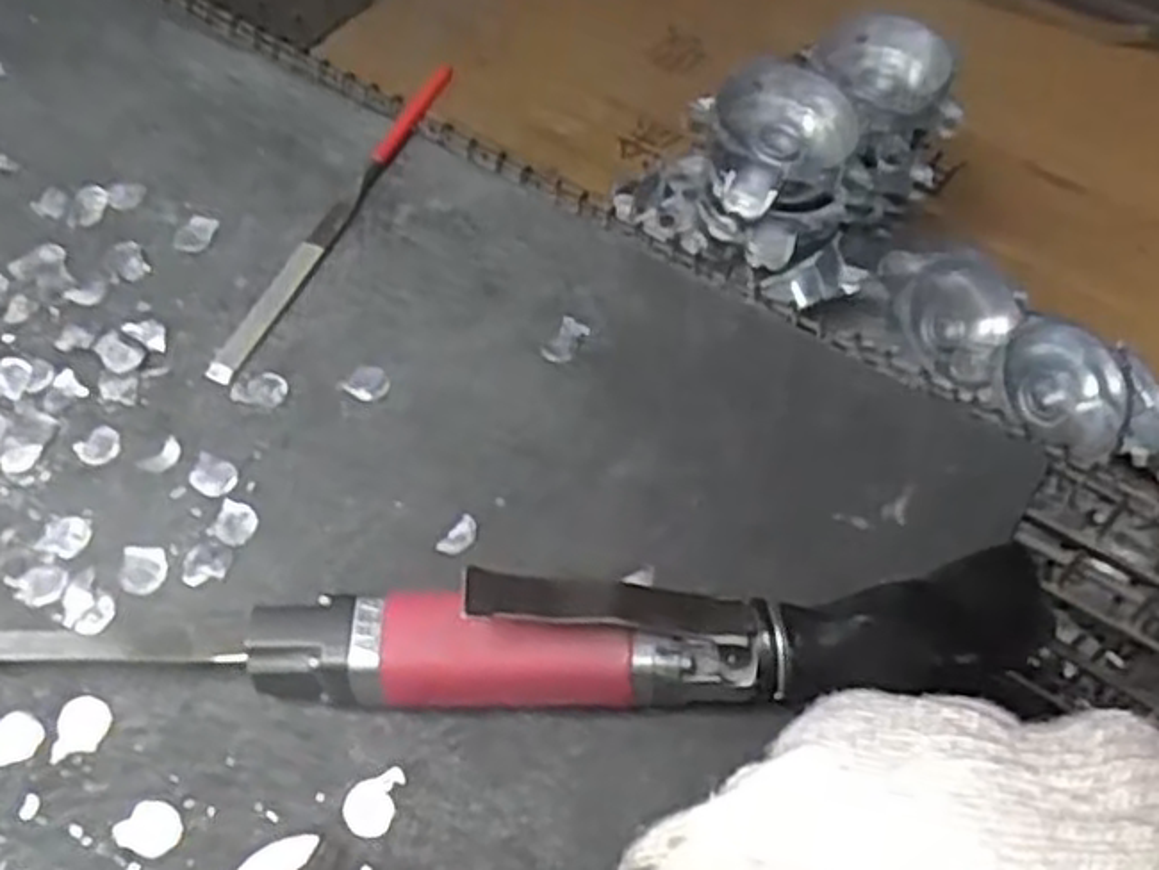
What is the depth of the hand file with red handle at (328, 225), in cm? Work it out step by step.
Edges: (452, 69), (212, 381)
Physical size ~ 15.4 cm
Size in the image = sqrt((452 - 212)**2 + (381 - 69)**2) = 394 px
Focal length ~ 1130 px
Depth = focal length * physical size / size in the image = 1130 * 15.4 / 394 = 44.2 cm
